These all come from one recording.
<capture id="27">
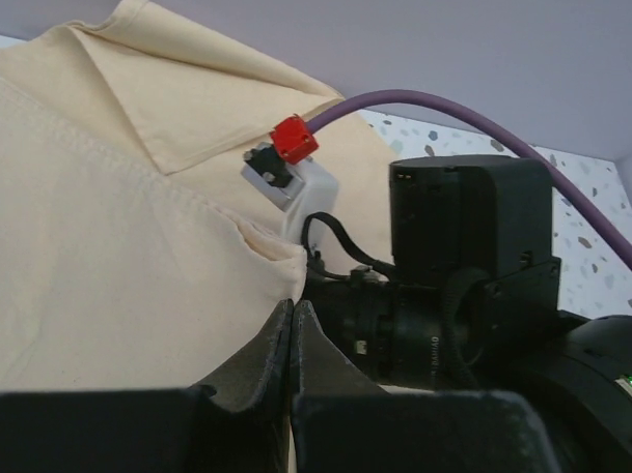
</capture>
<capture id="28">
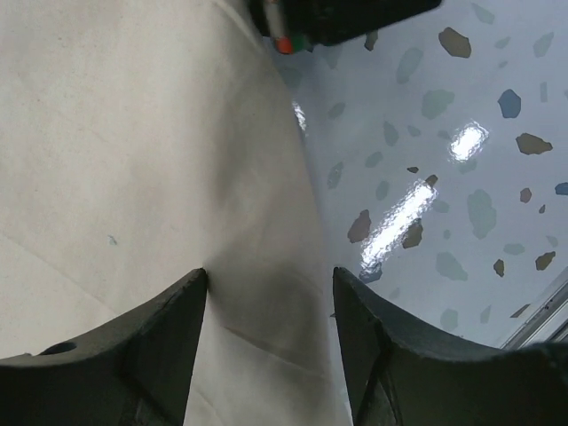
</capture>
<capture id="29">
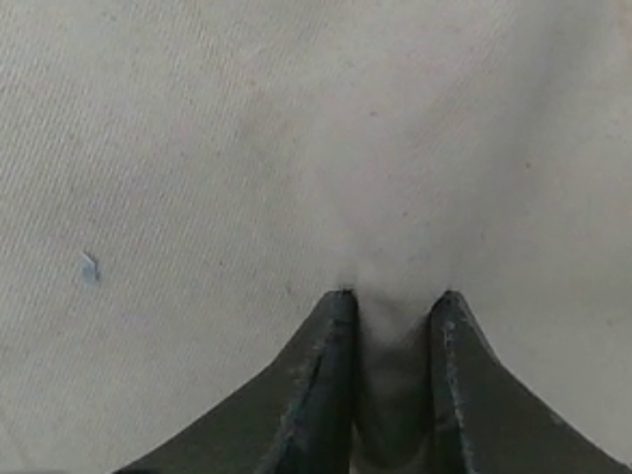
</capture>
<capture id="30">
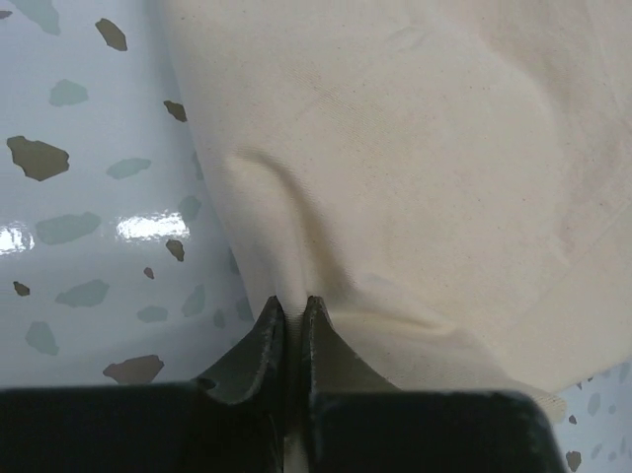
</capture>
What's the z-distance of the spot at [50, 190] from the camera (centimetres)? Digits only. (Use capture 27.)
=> 29.7
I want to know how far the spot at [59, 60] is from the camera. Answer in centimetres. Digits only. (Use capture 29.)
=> 15.5
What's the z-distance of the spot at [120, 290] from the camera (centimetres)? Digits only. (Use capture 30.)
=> 15.0
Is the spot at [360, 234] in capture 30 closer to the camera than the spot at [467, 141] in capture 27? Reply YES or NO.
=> YES
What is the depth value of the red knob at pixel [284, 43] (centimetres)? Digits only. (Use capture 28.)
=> 10.4
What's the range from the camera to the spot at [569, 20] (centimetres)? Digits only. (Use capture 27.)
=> 36.1
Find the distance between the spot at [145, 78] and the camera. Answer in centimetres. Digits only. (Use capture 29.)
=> 15.3
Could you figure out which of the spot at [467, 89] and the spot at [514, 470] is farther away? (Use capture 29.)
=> spot at [467, 89]
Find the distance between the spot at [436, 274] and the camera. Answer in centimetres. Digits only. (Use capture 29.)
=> 15.5
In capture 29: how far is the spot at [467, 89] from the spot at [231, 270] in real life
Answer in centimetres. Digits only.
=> 5.4
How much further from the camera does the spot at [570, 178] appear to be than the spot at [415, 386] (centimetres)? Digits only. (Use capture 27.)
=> 34.4
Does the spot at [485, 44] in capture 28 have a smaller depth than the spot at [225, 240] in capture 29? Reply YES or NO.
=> NO
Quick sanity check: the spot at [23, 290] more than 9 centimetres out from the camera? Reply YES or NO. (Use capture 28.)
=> YES
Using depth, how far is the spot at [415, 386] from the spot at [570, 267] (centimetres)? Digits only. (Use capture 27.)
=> 37.5
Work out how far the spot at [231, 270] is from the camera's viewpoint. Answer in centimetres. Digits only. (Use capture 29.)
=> 15.9
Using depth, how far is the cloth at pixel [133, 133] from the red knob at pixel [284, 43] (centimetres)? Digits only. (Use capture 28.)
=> 7.4
